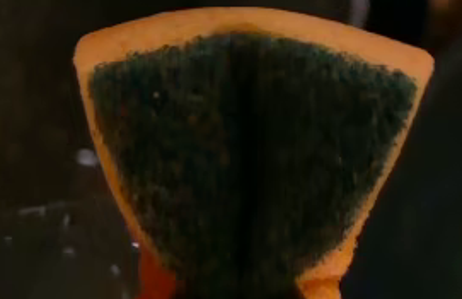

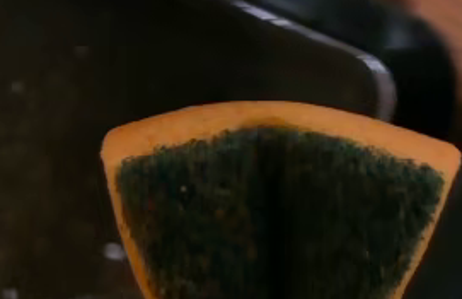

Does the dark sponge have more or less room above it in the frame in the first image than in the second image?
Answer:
Less.
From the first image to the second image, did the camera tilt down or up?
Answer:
Up.
